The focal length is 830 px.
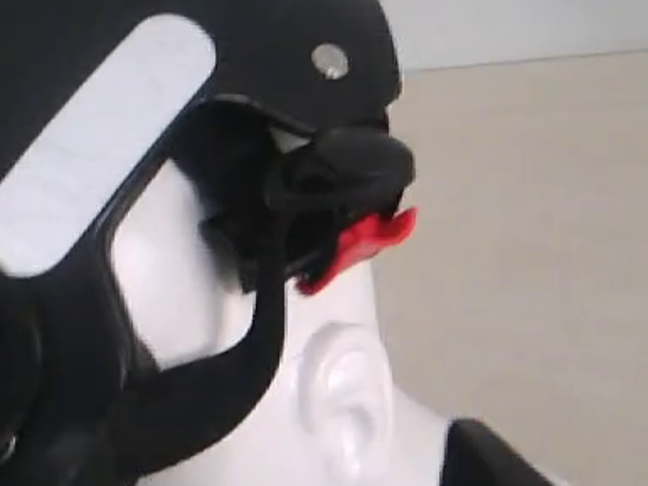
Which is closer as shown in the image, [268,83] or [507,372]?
[268,83]

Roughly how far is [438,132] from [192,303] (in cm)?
57.3

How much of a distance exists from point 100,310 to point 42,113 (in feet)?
0.148

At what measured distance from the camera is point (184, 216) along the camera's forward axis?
20.1 cm

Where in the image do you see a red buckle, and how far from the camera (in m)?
(359, 246), 0.198 m

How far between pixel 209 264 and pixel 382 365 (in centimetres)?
7.7

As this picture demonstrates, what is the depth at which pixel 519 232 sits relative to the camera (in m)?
0.609

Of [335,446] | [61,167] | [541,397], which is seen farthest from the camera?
[541,397]

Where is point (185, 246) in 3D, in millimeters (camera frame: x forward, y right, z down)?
(201, -34, 1)

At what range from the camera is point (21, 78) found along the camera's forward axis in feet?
0.583

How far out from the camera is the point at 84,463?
0.329 feet

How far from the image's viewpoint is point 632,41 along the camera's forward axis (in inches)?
25.90

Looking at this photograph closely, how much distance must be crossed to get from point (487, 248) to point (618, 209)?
0.305ft

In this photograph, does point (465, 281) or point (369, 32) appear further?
point (465, 281)

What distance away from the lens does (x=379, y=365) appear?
25.5 cm

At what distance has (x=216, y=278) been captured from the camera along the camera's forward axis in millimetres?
207

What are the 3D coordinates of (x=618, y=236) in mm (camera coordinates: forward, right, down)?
(558, 193, -4)

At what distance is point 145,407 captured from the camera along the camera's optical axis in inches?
6.92
